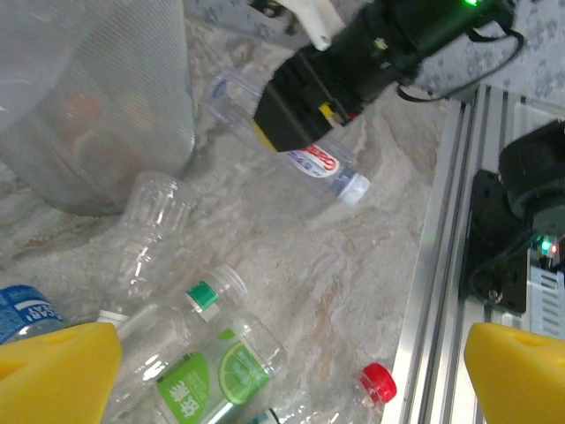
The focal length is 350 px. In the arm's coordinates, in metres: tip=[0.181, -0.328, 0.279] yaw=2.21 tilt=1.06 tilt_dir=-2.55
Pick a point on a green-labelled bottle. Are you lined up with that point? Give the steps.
Green-labelled bottle: at (199, 375)
Going straight down, the gripper lands at: (273, 415)
Gap right in the picture ≈ -0.060 m
Gap up in the picture ≈ 0.026 m
Picture right, in the arm's axes = (cos(yaw), sin(yaw)) = (cos(2.21), sin(2.21)) = (-0.597, 0.803)
Picture up, in the arm's axes = (-sin(yaw), cos(yaw)) = (-0.803, -0.597)
Move = gap right · picture right + gap up · picture up = -0.060 · (-0.597, 0.803) + 0.026 · (-0.803, -0.597) = (0.015, -0.064) m
New position = tip + move = (0.181, -0.328) + (0.015, -0.064) = (0.196, -0.392) m
Length of the move = √(0.015² + (-0.064)²) = 0.066 m
Lined up (within 0.02 m)? 0.066 ≥ 0.02, so no
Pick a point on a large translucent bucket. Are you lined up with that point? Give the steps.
Large translucent bucket: at (89, 98)
Going straight down, the gripper lands at: (273, 415)
Gap right in the picture ≈ -0.156 m
Gap up in the picture ≈ 0.209 m
Picture right, in the arm's axes = (cos(yaw), sin(yaw)) = (cos(2.21), sin(2.21)) = (-0.597, 0.803)
Picture up, in the arm's axes = (-sin(yaw), cos(yaw)) = (-0.803, -0.597)
Move = gap right · picture right + gap up · picture up = -0.156 · (-0.597, 0.803) + 0.209 · (-0.803, -0.597) = (-0.075, -0.250) m
New position = tip + move = (0.181, -0.328) + (-0.075, -0.250) = (0.106, -0.578) m
Length of the move = √((-0.075)² + (-0.250)²) = 0.261 m
Lined up (within 0.02 m)? 0.261 ≥ 0.02, so no
